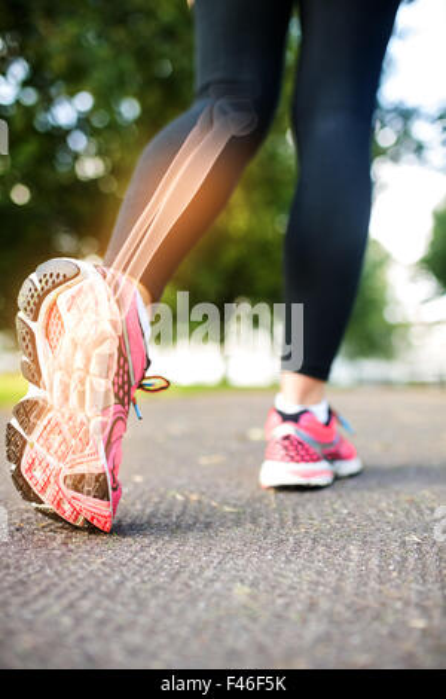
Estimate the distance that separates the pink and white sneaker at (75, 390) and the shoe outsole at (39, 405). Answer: That's roughly 41 mm.
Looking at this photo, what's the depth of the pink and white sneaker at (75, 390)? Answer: About 928 mm.
